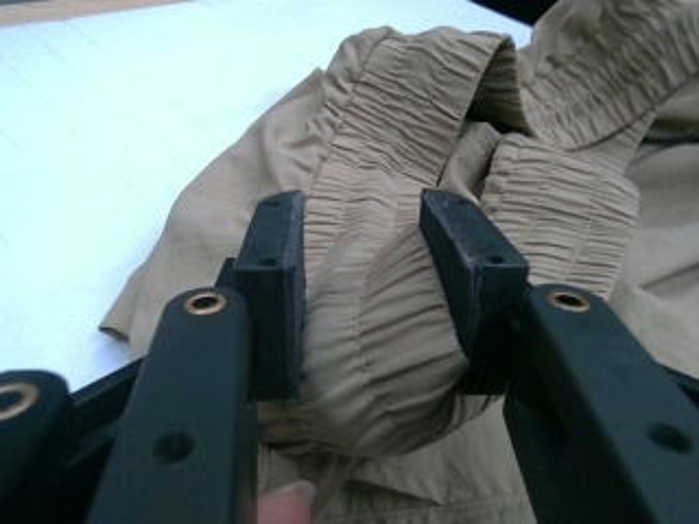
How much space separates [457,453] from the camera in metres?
0.15

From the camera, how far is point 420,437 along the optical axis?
0.315 feet

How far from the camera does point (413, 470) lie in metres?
0.14

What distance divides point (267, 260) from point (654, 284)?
0.672ft

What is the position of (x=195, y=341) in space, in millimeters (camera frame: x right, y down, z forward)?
(-22, 11, 66)

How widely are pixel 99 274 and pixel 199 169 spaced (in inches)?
3.28

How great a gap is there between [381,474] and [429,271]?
7.3cm

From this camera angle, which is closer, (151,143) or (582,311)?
(582,311)

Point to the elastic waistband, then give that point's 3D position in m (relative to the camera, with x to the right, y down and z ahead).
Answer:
(370, 317), at (0.004, 0.012, 0.098)

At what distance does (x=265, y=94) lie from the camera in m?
0.32

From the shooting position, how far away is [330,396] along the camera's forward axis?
0.307 feet

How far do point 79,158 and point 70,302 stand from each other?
0.326ft

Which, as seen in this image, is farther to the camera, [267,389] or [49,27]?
[49,27]

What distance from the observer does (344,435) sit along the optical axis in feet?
0.32

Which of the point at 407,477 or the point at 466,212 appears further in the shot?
the point at 407,477

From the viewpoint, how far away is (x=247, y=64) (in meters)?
0.35

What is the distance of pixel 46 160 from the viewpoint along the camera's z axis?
23.6 cm

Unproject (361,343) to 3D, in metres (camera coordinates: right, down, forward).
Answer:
(0.002, 0.016, 0.096)
